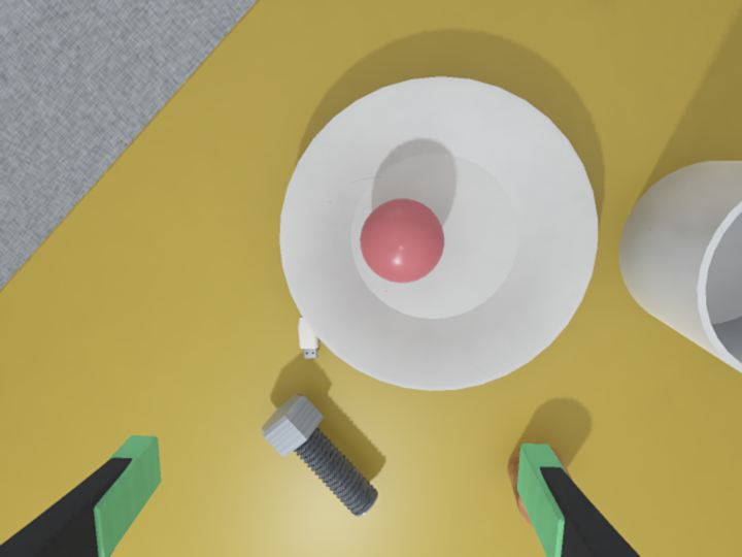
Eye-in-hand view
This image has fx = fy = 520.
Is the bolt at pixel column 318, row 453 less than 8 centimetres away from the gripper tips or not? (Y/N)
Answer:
N
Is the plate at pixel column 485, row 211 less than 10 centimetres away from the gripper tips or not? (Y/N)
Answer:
N
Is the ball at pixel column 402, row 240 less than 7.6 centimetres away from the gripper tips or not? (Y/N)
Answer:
N
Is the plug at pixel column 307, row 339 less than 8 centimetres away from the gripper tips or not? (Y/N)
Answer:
N
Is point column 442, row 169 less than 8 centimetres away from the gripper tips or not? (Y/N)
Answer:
N
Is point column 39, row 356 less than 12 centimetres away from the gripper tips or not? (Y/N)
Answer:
N
